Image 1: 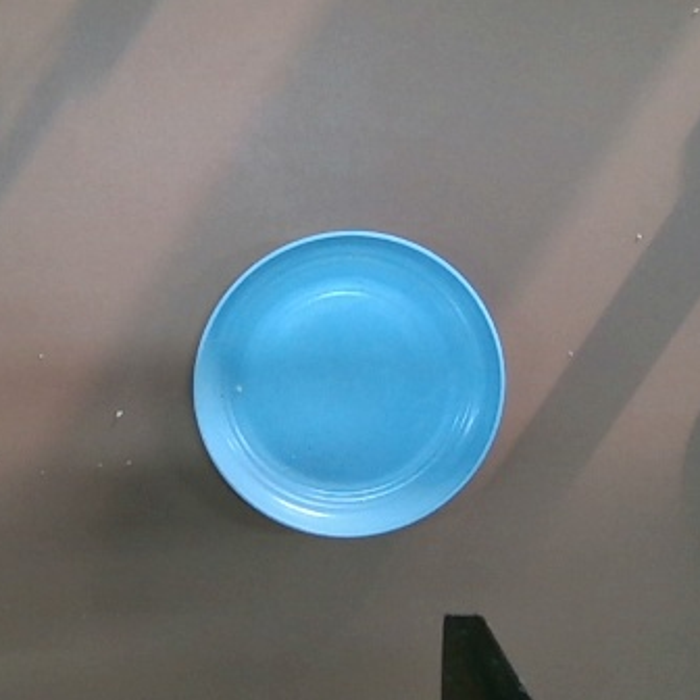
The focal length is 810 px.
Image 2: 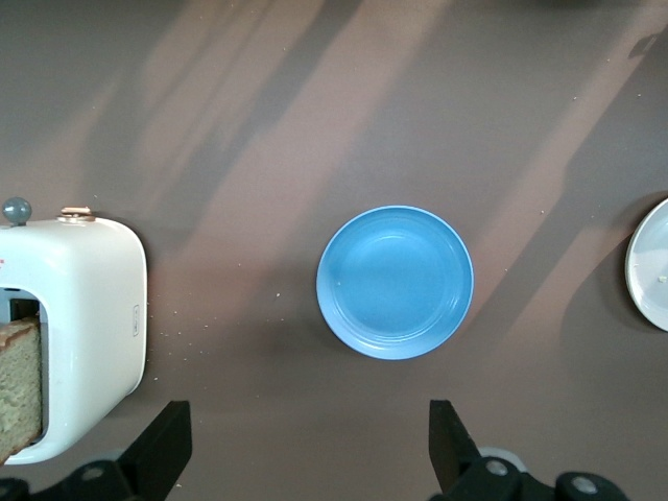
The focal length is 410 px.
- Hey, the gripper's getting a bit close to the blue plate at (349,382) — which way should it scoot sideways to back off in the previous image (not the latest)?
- Left.
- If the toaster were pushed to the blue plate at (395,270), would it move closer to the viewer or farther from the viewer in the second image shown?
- Farther.
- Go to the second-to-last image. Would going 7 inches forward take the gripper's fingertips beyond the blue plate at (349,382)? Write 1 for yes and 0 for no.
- 0
